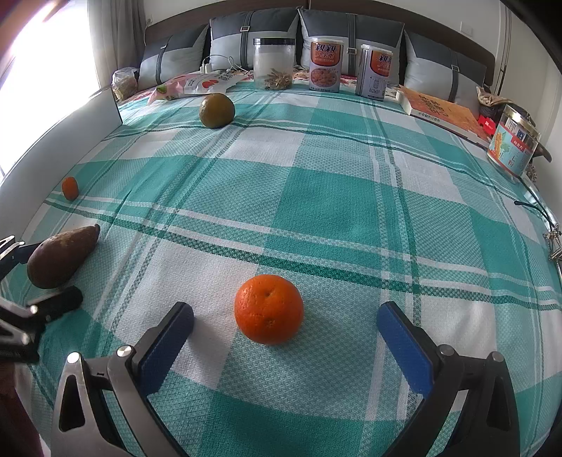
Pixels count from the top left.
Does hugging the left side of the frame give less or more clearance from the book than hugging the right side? more
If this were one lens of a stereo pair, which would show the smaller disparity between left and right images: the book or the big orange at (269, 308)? the book
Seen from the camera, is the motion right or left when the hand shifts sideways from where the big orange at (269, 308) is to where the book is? right
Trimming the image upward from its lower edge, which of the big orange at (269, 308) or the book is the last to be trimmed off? the book
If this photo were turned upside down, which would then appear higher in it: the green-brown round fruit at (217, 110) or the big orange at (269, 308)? the big orange
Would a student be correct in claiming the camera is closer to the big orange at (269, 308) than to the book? yes
